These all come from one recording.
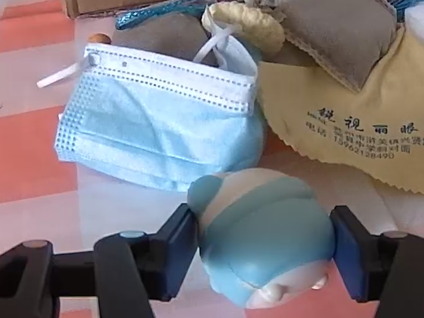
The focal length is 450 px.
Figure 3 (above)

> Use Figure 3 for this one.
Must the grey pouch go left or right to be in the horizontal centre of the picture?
left
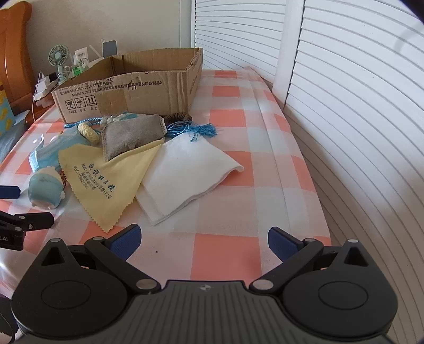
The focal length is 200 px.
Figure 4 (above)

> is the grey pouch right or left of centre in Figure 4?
left
